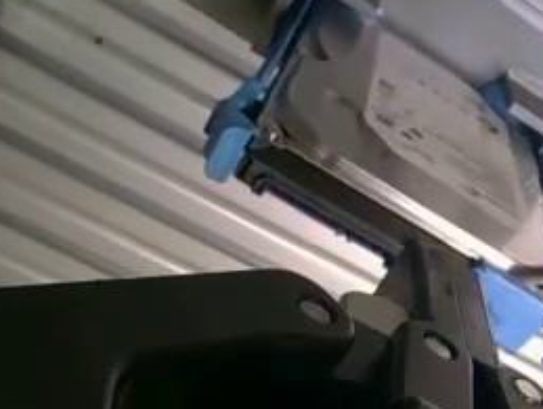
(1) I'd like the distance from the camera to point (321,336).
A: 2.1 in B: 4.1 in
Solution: B
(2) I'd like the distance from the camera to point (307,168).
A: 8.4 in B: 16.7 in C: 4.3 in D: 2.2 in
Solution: A
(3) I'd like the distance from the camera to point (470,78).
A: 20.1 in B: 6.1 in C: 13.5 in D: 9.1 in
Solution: C
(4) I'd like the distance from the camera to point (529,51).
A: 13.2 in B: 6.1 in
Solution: A
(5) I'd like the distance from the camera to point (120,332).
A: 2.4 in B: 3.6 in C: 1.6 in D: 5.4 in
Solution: B
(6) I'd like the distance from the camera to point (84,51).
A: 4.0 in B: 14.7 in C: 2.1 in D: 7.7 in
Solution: B
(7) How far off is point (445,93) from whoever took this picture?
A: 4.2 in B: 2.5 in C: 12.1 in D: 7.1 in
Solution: C
